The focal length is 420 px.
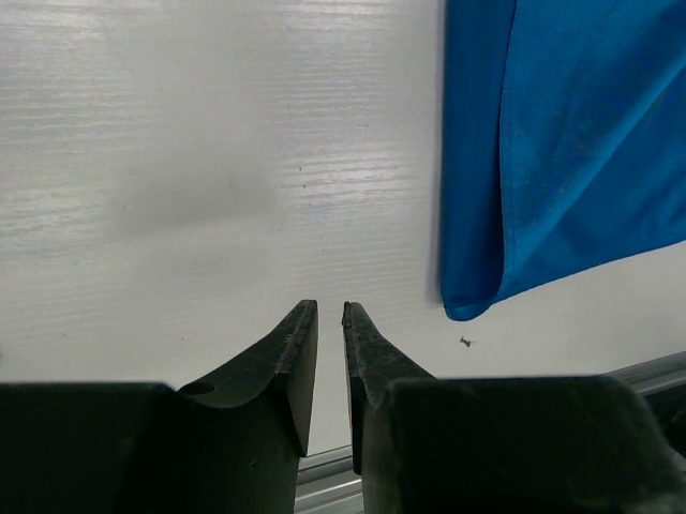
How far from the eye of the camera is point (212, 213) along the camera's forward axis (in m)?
0.184

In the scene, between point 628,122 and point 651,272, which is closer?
point 628,122

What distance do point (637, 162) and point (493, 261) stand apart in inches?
4.20

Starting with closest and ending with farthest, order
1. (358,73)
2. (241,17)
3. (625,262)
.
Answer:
(241,17) < (358,73) < (625,262)

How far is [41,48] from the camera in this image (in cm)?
13.9

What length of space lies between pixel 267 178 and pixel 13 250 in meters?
0.104

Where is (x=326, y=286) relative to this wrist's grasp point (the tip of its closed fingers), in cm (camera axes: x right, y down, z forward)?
(-0.4, -0.4, 7.2)

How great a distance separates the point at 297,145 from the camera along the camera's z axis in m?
0.183

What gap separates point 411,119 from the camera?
0.639 ft

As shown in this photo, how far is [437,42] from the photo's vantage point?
0.182 meters

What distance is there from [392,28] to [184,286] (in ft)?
0.478

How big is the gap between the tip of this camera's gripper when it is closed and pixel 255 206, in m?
0.067

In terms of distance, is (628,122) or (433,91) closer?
(433,91)

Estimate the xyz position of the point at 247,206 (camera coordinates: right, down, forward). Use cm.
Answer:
(-4.4, -2.5, 18.8)

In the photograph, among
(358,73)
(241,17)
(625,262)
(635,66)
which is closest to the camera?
(241,17)

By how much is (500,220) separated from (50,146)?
0.210 meters

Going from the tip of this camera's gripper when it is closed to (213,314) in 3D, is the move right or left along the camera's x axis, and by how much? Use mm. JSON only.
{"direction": "left", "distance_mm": 59}

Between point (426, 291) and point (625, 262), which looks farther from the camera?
point (625, 262)

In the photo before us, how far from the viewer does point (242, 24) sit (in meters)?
0.155

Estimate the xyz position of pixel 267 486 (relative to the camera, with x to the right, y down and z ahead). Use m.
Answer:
(-0.013, 0.036, 0.067)

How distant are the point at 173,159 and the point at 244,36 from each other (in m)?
0.055

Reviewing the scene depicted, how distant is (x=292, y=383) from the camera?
0.087m

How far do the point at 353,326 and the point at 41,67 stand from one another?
0.138 meters

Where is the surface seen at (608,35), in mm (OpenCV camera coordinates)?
(129, -111, 203)

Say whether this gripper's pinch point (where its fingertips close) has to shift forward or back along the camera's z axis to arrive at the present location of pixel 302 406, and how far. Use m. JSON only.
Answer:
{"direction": "back", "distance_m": 0.043}

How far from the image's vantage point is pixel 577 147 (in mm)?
225

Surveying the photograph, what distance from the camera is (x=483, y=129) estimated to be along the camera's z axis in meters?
0.205
